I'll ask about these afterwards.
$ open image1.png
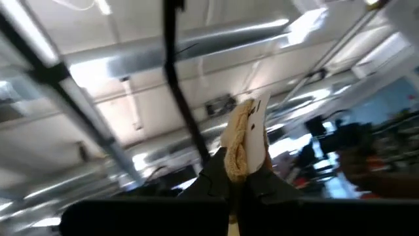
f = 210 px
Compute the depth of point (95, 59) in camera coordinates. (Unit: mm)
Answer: 924
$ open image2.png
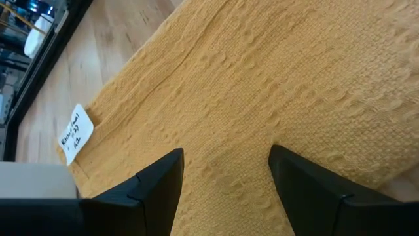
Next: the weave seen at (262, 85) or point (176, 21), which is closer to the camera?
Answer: weave seen at (262, 85)
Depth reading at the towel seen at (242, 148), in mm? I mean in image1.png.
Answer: 88
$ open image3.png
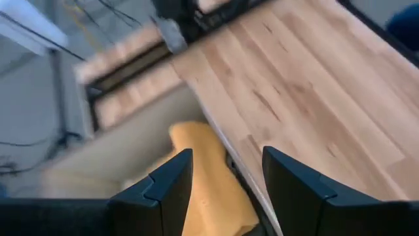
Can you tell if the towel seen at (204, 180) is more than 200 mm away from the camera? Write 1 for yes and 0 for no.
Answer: 1
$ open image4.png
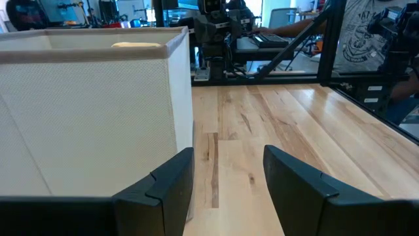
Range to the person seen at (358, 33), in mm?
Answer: 847
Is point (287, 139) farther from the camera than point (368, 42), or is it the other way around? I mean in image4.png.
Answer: point (368, 42)
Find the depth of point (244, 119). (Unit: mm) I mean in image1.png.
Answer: 95
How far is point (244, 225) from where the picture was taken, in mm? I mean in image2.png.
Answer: 119
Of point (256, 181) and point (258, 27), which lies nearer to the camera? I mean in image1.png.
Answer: point (256, 181)
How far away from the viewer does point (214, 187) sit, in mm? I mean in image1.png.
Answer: 65
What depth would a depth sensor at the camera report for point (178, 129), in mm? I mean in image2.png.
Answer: 162
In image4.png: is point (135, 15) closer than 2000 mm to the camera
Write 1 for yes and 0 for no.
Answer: 0
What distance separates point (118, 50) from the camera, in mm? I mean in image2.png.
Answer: 264
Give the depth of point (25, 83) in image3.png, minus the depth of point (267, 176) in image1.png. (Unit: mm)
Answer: 2075
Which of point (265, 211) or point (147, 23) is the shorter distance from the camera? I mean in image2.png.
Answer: point (265, 211)
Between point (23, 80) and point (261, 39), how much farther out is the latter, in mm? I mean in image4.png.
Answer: 891
